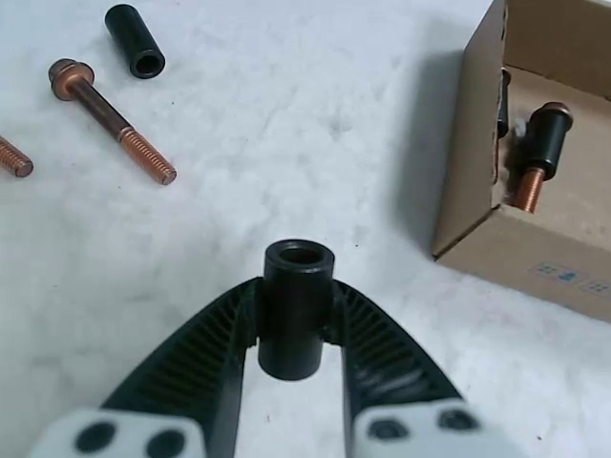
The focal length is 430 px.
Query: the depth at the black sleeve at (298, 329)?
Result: ~0.122m
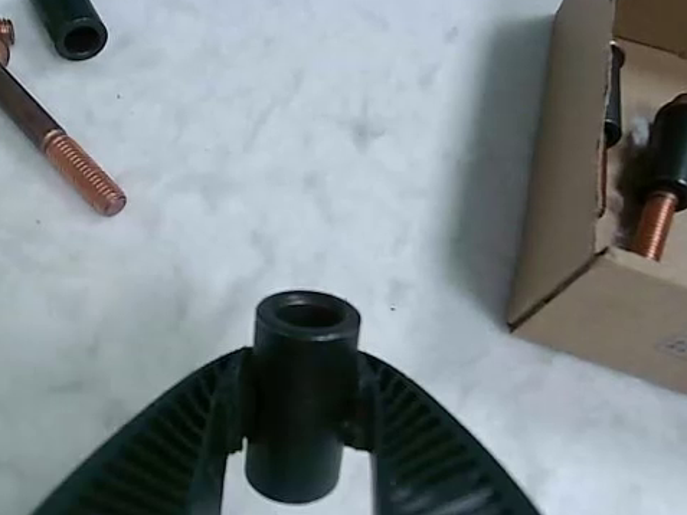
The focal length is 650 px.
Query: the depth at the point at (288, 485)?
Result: ~0.126m
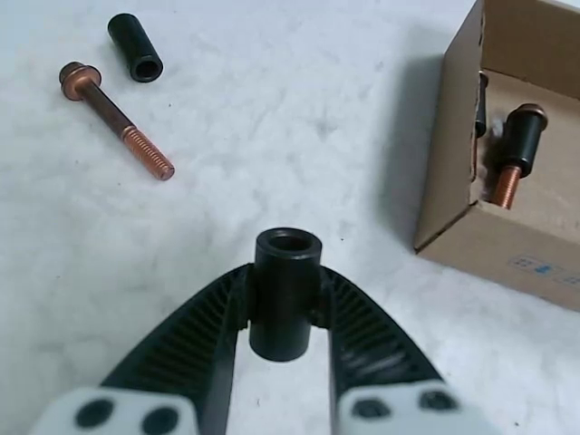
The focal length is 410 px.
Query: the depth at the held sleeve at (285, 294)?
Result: ~0.120m
